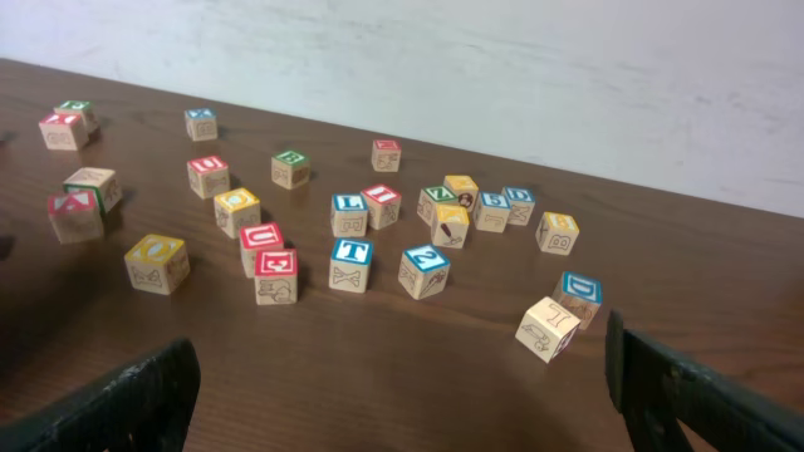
The pale block at pixel x=349, y=261 is located 0.219 m from the end effector's fingertips.
The forward offset of the yellow block at pixel x=235, y=200 from the gripper's fingertips along the gripper's pointing direction is 0.260 m.
The left-right offset of the yellow block at pixel x=235, y=200 with respect to the end effector is 0.144 m left.
